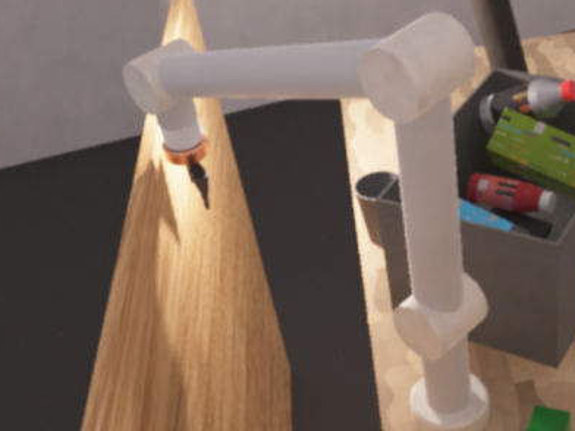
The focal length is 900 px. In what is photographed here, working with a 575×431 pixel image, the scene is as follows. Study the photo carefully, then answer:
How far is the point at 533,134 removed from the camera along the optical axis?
1305 mm

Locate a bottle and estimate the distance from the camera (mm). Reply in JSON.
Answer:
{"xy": [528, 101], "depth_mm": 1315}

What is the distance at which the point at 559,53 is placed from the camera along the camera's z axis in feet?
6.17

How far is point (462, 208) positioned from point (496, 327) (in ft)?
0.56

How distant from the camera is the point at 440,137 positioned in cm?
88.3

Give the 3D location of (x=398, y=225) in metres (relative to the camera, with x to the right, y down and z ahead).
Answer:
(0.151, 0.013, 1.214)

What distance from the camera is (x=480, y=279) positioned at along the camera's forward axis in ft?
3.88

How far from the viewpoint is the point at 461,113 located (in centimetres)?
136.5

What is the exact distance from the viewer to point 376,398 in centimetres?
242.5

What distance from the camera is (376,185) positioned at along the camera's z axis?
1.48 m

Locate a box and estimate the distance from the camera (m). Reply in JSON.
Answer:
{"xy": [546, 156], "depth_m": 1.292}

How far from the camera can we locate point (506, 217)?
1292 millimetres

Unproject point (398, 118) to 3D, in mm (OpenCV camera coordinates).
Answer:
(106, -94, 860)
